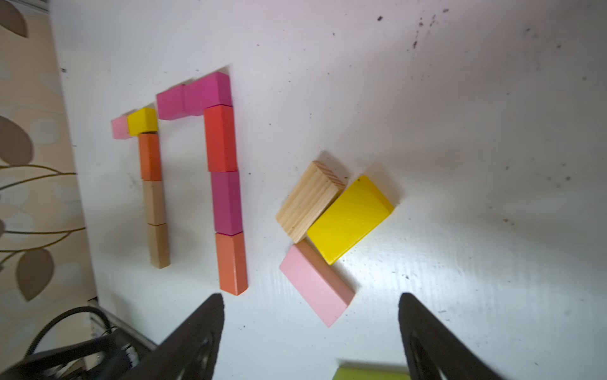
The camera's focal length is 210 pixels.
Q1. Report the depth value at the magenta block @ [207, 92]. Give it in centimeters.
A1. 21.0 cm

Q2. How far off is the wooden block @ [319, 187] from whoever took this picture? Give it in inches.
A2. 6.2 in

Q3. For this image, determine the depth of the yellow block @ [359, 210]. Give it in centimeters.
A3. 14.2 cm

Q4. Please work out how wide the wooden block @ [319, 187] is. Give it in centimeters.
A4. 2.9 cm

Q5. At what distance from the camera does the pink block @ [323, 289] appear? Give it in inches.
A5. 6.5 in

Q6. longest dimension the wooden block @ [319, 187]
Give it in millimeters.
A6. 60 mm

